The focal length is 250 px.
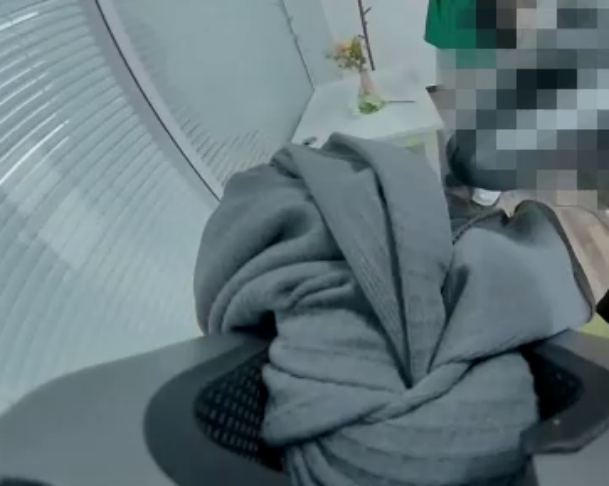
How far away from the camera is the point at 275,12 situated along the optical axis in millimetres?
975

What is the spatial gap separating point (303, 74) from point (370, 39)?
46.22 inches

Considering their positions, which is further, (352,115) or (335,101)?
(335,101)

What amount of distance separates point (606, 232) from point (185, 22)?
2.081 m

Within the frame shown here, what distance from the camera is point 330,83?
1341 millimetres

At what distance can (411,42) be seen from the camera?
68.39 inches

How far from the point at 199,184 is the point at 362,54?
0.774 m

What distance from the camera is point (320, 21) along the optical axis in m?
1.594

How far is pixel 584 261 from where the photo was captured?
2.609 feet

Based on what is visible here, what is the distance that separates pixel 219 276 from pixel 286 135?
106.8 centimetres

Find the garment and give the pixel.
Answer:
(394, 318)

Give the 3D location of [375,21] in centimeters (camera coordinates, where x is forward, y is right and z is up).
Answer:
(167.1, 49.2, 195.6)

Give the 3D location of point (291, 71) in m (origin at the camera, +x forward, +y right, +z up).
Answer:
(1.147, -0.114, 0.856)

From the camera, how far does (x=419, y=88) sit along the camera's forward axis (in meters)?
0.893

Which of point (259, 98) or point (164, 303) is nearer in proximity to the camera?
point (164, 303)

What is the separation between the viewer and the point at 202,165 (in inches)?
24.15

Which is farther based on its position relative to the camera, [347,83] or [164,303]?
[347,83]

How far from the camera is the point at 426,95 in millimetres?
837
